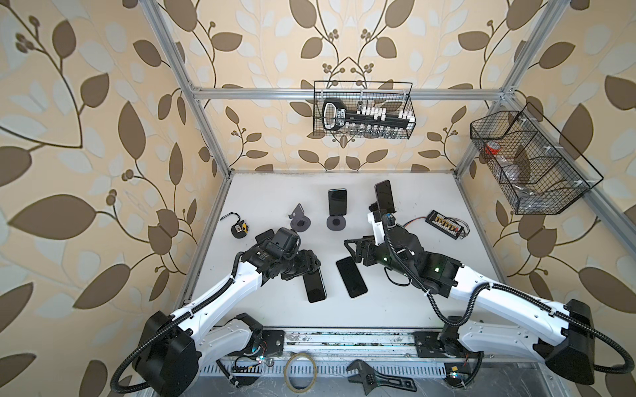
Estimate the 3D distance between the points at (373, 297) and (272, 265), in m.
0.437
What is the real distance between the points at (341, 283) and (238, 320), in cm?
36.7
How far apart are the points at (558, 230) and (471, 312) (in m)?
0.515
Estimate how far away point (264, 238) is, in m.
0.879
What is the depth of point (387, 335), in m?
0.773
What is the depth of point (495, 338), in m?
0.549
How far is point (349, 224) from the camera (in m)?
1.042
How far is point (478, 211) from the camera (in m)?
1.127
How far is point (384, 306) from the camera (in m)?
0.834
